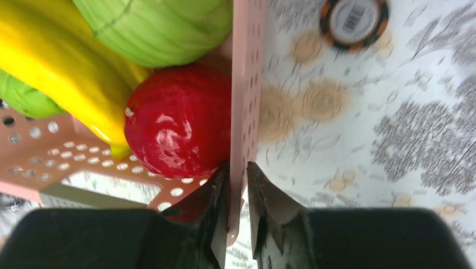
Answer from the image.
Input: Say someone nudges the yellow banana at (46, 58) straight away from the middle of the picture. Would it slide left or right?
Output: left
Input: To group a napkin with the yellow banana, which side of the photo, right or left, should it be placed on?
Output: left
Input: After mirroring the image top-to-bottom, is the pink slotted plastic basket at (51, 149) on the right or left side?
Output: left
